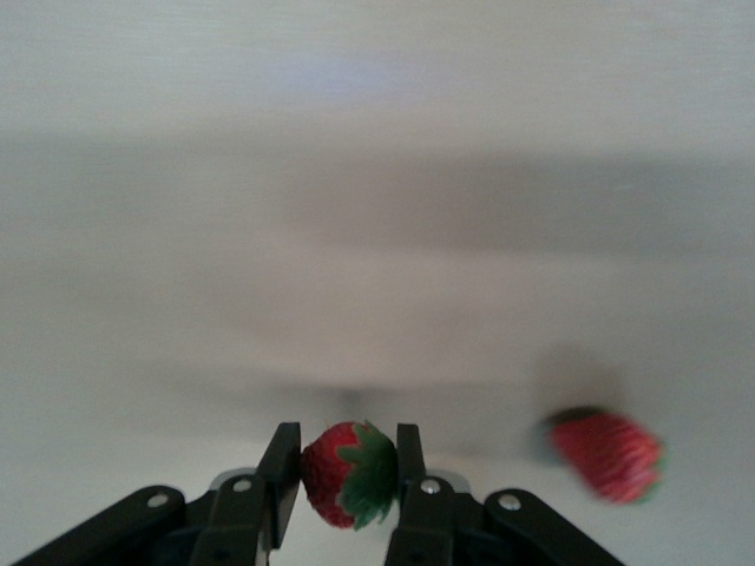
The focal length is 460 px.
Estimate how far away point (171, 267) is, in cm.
16.1
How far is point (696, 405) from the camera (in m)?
0.171
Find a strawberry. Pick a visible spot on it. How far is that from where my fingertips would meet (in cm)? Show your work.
Where the fingertips would meet: pixel (350, 451), depth ≈ 16.4 cm
Strawberry: pixel (349, 474), depth ≈ 13.3 cm
Forward = object depth − fingertip depth = 13.3 − 16.4 = -3.1 cm
Right of the fingertips ≈ 0.2 cm
Down from the fingertips ≈ -0.4 cm
Distance = √(forward² + right² + down²) = √((-3.1)² + 0.2² + (-0.4)²) = 3.1 cm
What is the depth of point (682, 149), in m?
0.138
